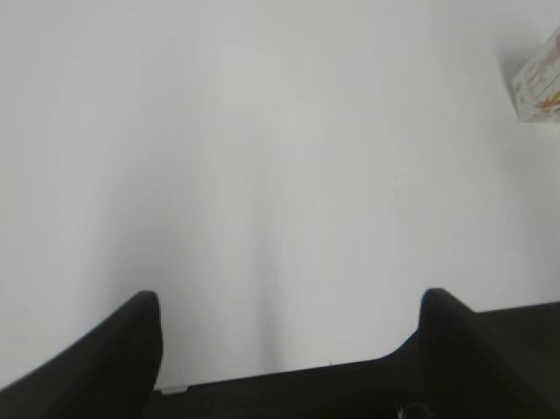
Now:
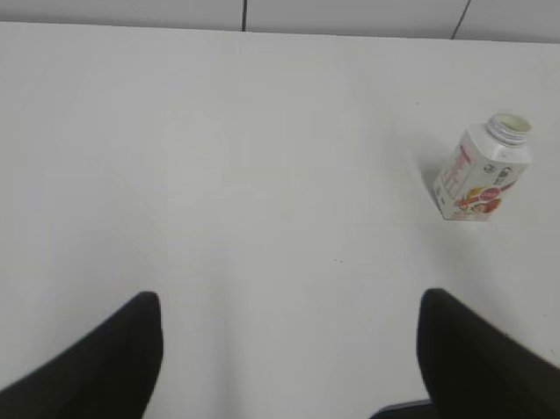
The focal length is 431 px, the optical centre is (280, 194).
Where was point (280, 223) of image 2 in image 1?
[336, 130]
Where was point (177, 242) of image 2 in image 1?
[229, 153]
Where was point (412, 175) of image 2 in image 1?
[490, 66]
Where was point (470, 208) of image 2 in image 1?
[553, 111]
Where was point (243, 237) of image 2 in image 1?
[296, 147]
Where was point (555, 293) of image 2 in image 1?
out of view
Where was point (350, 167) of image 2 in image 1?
[417, 58]
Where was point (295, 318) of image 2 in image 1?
[350, 233]
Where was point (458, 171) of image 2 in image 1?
[548, 68]
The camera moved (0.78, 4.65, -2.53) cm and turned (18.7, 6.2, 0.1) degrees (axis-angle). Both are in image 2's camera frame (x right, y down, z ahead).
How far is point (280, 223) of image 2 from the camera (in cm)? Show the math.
Match in image 1: (336, 130)
Lens distortion: small
Corrected for the turn = (336, 130) rotated by (-18.7, -6.2, -0.1) degrees = (289, 272)
Disparity in y = 272 - 223 = 49 px
Pixels from centre = 272 - 194 = 78 px
Depth = (focal length * move down - pixels from centre * move ahead) / disparity = (431 * 4.65 - 78 * (-2.53)) / 49 = (2004.15 - (-197.34)) / 49 = 2201.49 / 49 = 44.9 cm
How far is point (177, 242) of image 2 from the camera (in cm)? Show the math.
Match in image 1: (229, 153)
Lens distortion: small
Corrected for the turn = (229, 153) rotated by (-18.7, -6.2, -0.1) degrees = (179, 296)
Disparity in y = 296 - 242 = 54 px
Pixels from centre = 296 - 194 = 102 px
Depth = (focal length * move down - pixels from centre * move ahead) / disparity = (431 * 4.65 - 102 * (-2.53)) / 54 = (2004.15 - (-258.06)) / 54 = 2262.21 / 54 = 41.9 cm
